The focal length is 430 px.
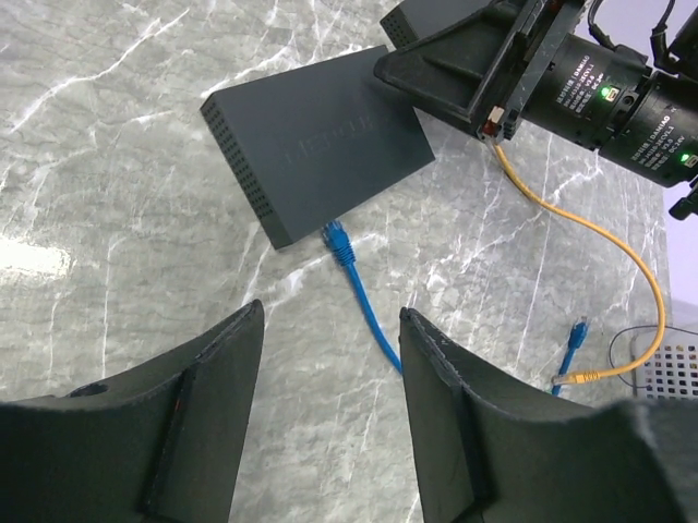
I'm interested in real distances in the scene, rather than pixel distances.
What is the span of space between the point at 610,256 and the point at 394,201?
0.402m

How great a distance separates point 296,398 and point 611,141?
258mm

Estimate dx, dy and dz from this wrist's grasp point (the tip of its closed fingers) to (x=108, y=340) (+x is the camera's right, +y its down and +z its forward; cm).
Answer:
(-11.8, 2.2, 7.0)

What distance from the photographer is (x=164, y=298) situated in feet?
0.779

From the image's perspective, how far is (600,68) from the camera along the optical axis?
25.2 centimetres

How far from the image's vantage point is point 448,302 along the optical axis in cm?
37.7

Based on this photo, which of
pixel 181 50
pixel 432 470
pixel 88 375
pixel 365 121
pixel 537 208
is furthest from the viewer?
pixel 537 208

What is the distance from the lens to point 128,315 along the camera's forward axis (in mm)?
226

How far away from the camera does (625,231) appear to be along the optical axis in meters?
0.627

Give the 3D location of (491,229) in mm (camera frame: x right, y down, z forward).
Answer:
(144, -35, 427)

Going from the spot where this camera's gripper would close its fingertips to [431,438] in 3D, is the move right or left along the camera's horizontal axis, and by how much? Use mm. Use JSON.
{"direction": "right", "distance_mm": 25}

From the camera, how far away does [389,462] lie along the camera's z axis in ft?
1.037

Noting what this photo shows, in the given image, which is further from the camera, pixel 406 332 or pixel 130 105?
pixel 130 105

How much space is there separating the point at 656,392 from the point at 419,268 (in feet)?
1.374

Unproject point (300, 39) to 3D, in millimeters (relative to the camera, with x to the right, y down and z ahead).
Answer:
(-35, -168, 316)

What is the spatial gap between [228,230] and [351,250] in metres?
0.089

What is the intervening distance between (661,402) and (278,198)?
0.241 m

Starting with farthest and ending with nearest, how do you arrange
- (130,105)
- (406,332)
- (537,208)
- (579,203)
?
(579,203), (537,208), (130,105), (406,332)

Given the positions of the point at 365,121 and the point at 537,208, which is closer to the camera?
the point at 365,121

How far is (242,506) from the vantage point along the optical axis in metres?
0.249

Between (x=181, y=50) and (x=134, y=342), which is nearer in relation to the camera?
(x=134, y=342)

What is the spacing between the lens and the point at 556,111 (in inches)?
10.59

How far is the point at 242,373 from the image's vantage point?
0.124m

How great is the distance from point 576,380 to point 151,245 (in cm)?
42.7

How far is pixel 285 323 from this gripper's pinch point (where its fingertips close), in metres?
0.137

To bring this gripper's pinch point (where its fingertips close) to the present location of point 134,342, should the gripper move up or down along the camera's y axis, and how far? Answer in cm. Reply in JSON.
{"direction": "down", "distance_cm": 2.4}

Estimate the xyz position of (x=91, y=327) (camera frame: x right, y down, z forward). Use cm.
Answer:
(-13.0, 3.2, 21.5)
